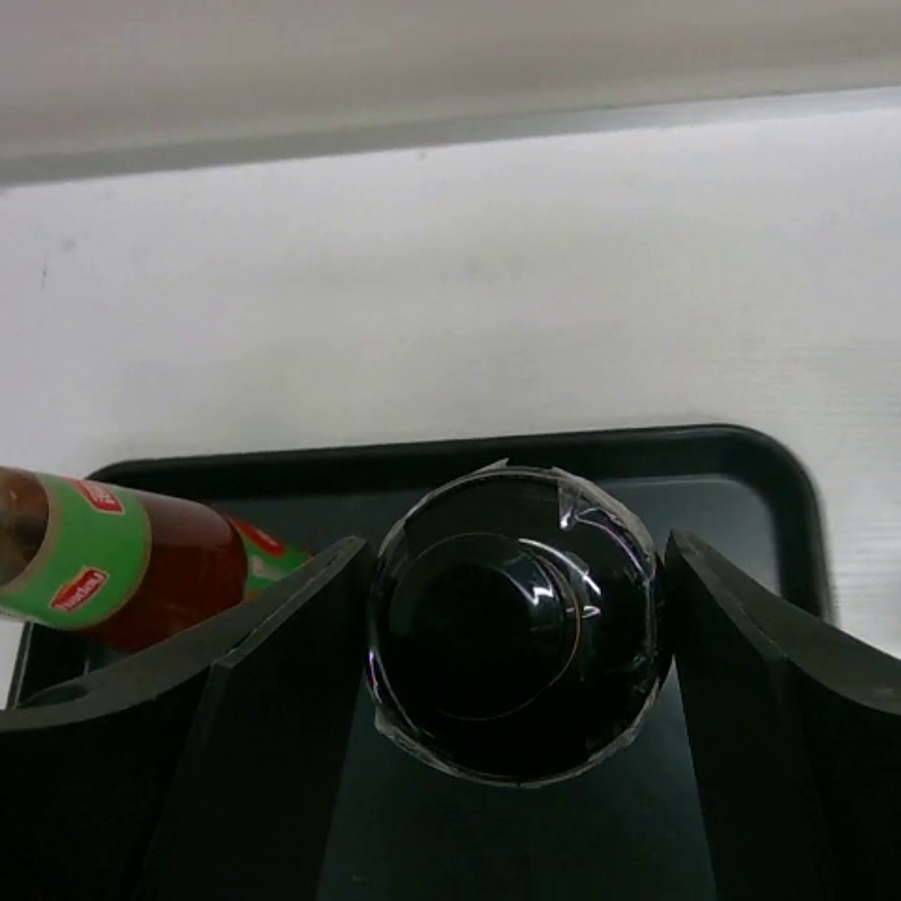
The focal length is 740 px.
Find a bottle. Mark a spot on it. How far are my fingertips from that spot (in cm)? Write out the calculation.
Where the fingertips would meet: at (518, 553), depth ≈ 14.9 cm
Bottle: at (113, 564), depth ≈ 19.7 cm
Ahead = object depth − fingertip depth = 19.7 − 14.9 = 4.8 cm
Right of the fingertips ≈ -11.1 cm
Down from the fingertips ≈ 1.0 cm
Distance = √(ahead² + right² + down²) = √(4.8² + (-11.1)² + 1.0²) = 12.1 cm
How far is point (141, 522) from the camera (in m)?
0.21
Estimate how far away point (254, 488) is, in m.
0.34
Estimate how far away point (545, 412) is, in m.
0.34
